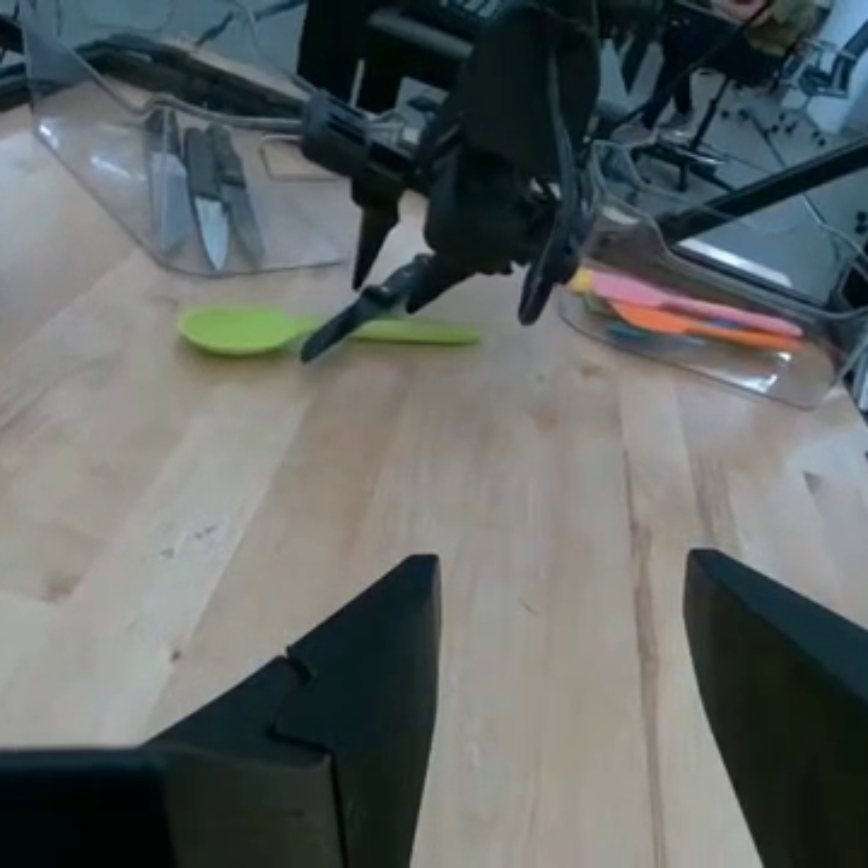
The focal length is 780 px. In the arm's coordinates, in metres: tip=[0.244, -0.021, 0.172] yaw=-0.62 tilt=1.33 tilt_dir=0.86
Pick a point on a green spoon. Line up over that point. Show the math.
Green spoon: at (223, 329)
Spot straight below the gripper: below the image
Gap right in the image ≈ -0.105 m
Gap up in the image ≈ 0.312 m
Image right, in the arm's axes = (cos(yaw), sin(yaw)) = (cos(-0.62), sin(-0.62)) = (0.814, -0.581)
Image up, in the arm's axes = (-sin(yaw), cos(yaw)) = (0.581, 0.814)
Move = gap right · image right + gap up · image up = -0.105 · (0.814, -0.581) + 0.312 · (0.581, 0.814) = (0.096, 0.315) m
New position = tip + move = (0.244, -0.021) + (0.096, 0.315) = (0.340, 0.294) m
Distance to move = √(0.096² + 0.315²) = 0.329 m
Lined up already (within 0.02 m)? 0.329 ≥ 0.02, so no
